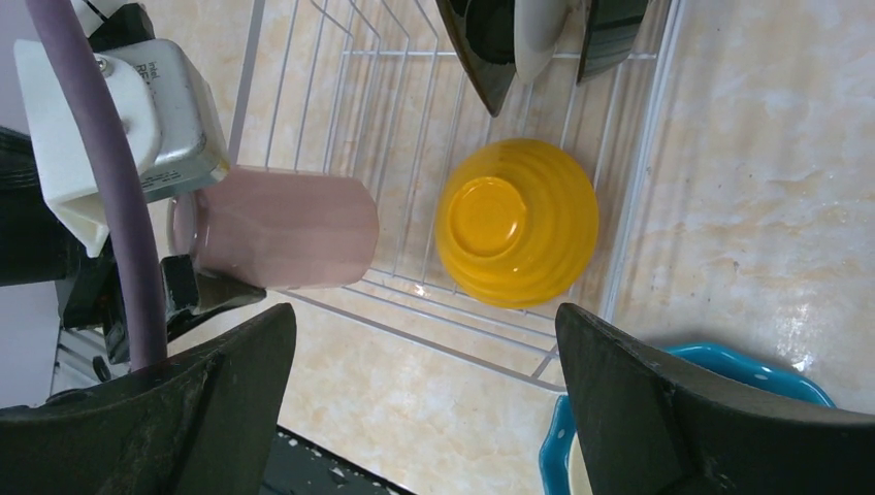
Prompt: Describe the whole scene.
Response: A wrist camera looks down past two dark gripper fingers at a white wire rack on a beige, stone-patterned surface. Upside-down and sideways dishware sits in the rack, and another robotic gripper reaches in from the left. Part of a blue rimmed container shows at the lower right.

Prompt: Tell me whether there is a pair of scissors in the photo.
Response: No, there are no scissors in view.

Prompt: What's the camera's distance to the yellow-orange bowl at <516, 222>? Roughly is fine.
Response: Approximately 0.28 m.

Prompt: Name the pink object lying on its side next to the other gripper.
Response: A pink cup or mug

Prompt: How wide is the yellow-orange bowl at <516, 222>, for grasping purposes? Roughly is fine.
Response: Approximately 0.12 m.

